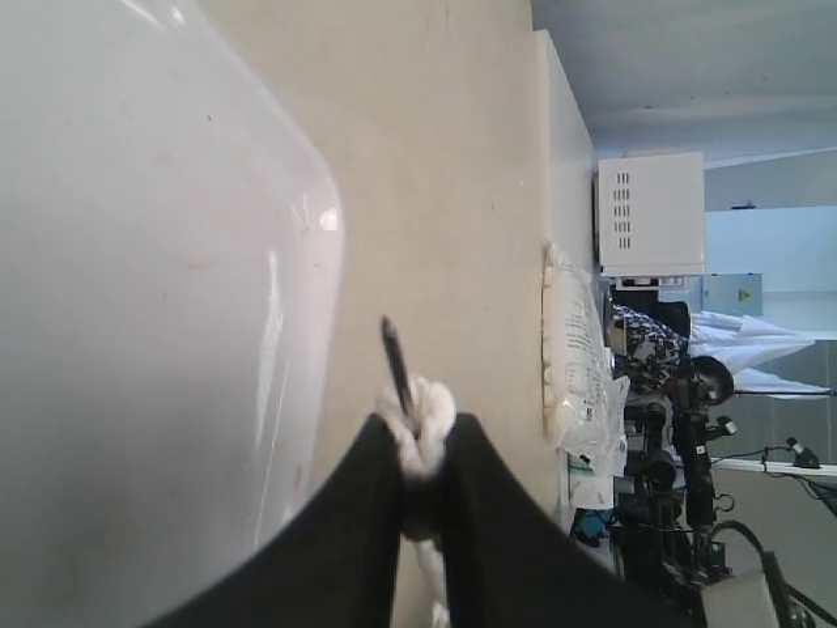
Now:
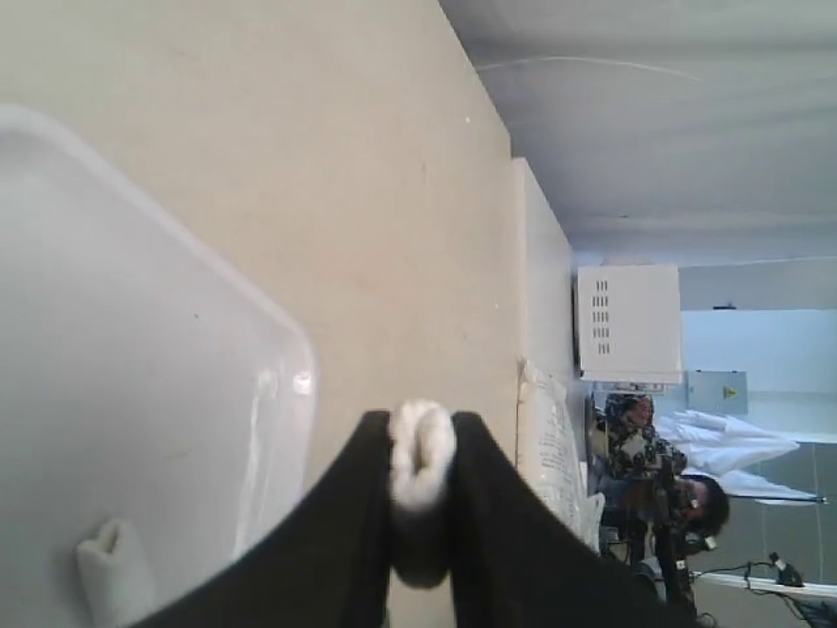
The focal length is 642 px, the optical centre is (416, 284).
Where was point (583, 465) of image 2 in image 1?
[608, 350]
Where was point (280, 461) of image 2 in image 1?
[313, 296]
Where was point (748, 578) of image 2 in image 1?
[765, 462]
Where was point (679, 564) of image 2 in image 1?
[699, 449]
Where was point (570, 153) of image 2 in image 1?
[592, 32]
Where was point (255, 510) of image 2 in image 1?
[291, 342]
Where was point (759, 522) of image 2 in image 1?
[771, 417]
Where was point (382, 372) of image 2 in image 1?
[411, 229]
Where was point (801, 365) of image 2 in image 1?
[819, 263]
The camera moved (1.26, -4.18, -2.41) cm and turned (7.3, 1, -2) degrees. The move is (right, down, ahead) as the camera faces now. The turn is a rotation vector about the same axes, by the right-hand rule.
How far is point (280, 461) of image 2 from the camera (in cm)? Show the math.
Same point in image 1: (313, 296)
Lens distortion: small
With the camera's turn undone = (313, 296) rotated by (-7.3, -1, 2) degrees = (299, 375)
Shift in y = 375 - 461 = -86 px
Pixels from centre = 375 - 284 = 91 px
Depth = (focal length · move down - pixels from centre · move ahead) / shift = (642 · (-4.18) - 91 · (-2.41)) / (-86) = (-2683.56 - (-219.31)) / (-86) = -2464.25 / (-86) = 28.7 cm
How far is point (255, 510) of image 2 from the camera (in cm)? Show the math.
Same point in image 1: (291, 342)
Lens distortion: small
With the camera's turn undone = (291, 342) rotated by (-7.3, -1, 2) degrees = (273, 421)
Shift in y = 421 - 510 = -89 px
Pixels from centre = 421 - 284 = 137 px
Depth = (focal length · move down - pixels from centre · move ahead) / shift = (642 · (-4.18) - 137 · (-2.41)) / (-89) = (-2683.56 - (-330.17)) / (-89) = -2353.39 / (-89) = 26.4 cm
